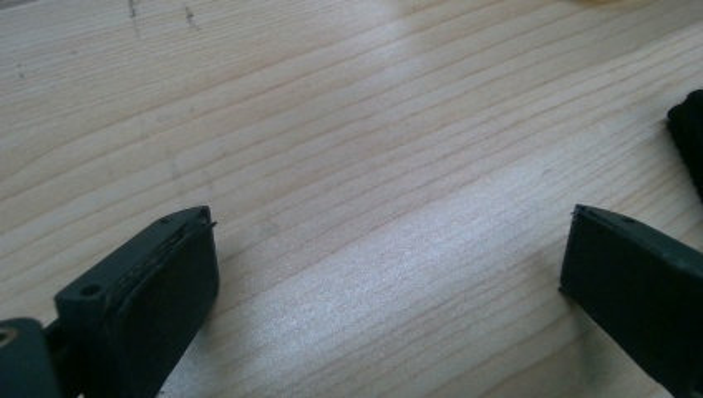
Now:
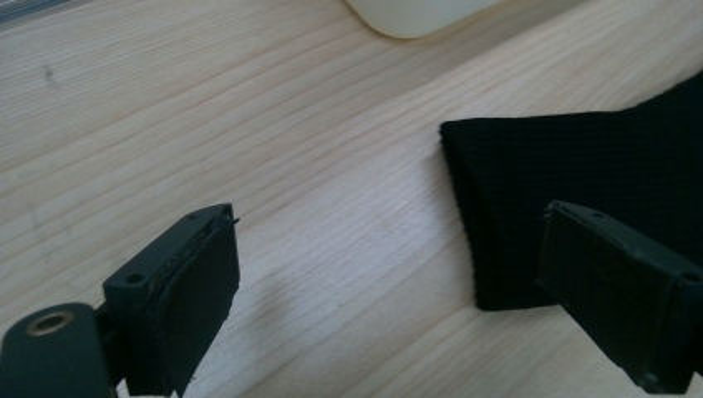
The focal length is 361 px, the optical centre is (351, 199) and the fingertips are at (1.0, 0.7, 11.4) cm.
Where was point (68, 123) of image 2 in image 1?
[210, 67]
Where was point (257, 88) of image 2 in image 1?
[424, 44]
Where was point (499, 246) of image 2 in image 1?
out of view
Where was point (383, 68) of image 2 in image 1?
[575, 33]
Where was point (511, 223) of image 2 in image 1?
out of view
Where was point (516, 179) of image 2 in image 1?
out of view
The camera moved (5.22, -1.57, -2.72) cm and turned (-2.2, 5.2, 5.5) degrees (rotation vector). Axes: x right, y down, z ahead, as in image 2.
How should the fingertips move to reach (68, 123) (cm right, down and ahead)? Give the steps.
Match in image 1: (210, 67)
Lens distortion: small
Without the rotation = (210, 67) rotated by (2.2, -5.2, -5.5) degrees = (155, 62)
Shift in x = 155 - 68 = 87 px
Pixels from centre = 155 - 351 = -196 px
Depth = (focal length · move right - pixels from centre · move ahead) / shift = (361 · 5.22 - (-196) · (-2.72)) / 87 = (1884.42 - 533.12) / 87 = 1351.3 / 87 = 15.5 cm
Right of the camera ≈ -12.3 cm
Down from the camera ≈ -3.3 cm
From the fingertips = (right, down, depth) - fingertips = (-12.3, -3.3, 15.5) - (1.0, 0.7, 11.4) = (-13.3, -4.0, 4.1) cm
If I closed now, would that point be between the fingertips? no
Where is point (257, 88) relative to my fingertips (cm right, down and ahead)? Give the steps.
Match in image 1: (424, 44)
Lens distortion: small
Without the rotation = (424, 44) rotated by (2.2, -5.2, -5.5) degrees = (376, 25)
Shift in x = 376 - 257 = 119 px
Pixels from centre = 376 - 351 = 25 px
Depth = (focal length · move right - pixels from centre · move ahead) / shift = (361 · 5.22 - 25 · (-2.72)) / 119 = (1884.42 - (-68)) / 119 = 1952.42 / 119 = 16.4 cm
Right of the camera = (x - centre x) · depth / focal length = (257 - 351) · 16.4 / 361 = -4.3 cm
Down from the camera = (y - centre y) · depth / focal length = (88 - 199) · 16.4 / 361 = -5.0 cm
From the fingertips = (right, down, depth) - fingertips = (-4.3, -5.0, 16.4) - (1.0, 0.7, 11.4) = (-5.3, -5.7, 5.0) cm
If I closed now, would that point be between the fingertips? no
